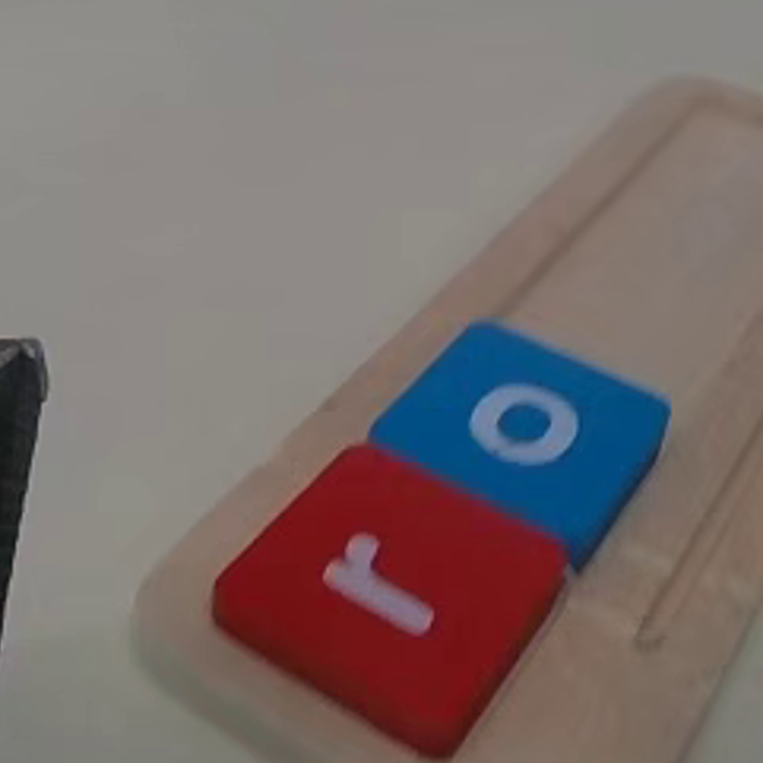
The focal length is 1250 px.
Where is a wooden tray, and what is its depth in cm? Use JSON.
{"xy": [729, 251], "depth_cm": 20.7}
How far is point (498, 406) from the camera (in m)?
0.168
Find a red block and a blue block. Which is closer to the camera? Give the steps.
Red block: pixel (400, 593), depth ≈ 14.2 cm
Blue block: pixel (533, 432), depth ≈ 16.4 cm
Compare the depths: 14.2 < 16.4
Closer to the camera: red block
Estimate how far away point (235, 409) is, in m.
0.172
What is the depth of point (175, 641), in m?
0.140
